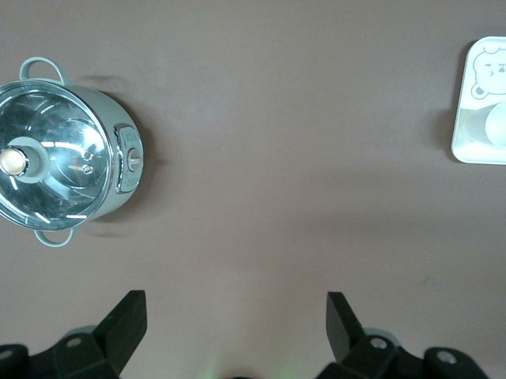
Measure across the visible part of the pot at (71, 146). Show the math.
Actual span ≈ 26.4 cm
Opposite edges: (11, 220), (99, 92)
Span in pixels = √((99 − 11)² + (220 − 92)²) = 155 px
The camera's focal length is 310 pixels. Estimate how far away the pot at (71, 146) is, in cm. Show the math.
Distance from the camera = focal length × actual span / span in pixels = 310 × 26.4 / 155 = 52.8 cm
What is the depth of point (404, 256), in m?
0.625
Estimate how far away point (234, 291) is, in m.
0.660
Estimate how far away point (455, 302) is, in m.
0.637
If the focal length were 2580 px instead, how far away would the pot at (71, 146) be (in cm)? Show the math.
Distance from the camera = focal length × actual span / span in pixels = 2580 × 26.4 / 155 = 439.4 cm
